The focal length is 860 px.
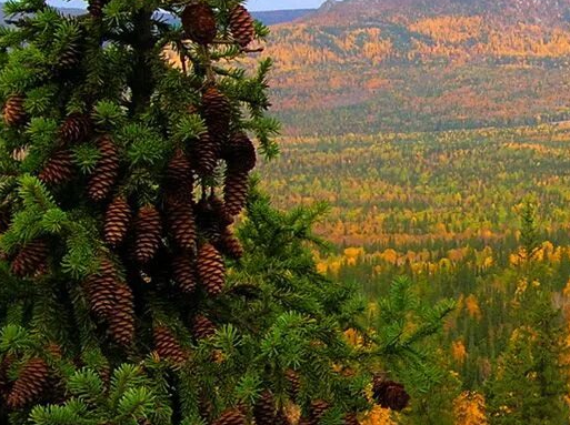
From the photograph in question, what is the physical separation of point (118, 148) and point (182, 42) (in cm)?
84

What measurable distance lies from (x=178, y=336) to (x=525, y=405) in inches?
1017

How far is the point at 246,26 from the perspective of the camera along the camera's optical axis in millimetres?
4863

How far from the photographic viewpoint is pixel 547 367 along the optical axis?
28.8 metres

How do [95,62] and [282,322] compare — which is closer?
[282,322]

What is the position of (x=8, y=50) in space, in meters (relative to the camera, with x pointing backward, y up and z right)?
(-5.46, 1.00, -1.70)

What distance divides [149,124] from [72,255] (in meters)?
0.94

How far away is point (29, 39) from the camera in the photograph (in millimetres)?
5176

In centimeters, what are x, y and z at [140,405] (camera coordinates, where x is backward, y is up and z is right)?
(-385, -85, -63)

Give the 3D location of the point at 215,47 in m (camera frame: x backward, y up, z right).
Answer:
(-5.28, 1.01, -0.42)

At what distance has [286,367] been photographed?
4.54 metres

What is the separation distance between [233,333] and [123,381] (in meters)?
0.65

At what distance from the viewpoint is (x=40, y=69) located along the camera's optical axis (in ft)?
16.3

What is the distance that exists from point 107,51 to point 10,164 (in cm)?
86

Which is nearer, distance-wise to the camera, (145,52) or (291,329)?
(291,329)

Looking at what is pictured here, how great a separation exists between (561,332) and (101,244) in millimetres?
27505

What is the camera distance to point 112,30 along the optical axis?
5267 mm

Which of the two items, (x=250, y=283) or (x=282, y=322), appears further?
(x=250, y=283)

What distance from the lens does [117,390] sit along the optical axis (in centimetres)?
395

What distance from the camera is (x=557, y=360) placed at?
2916 centimetres

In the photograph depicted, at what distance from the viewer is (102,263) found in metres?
4.44
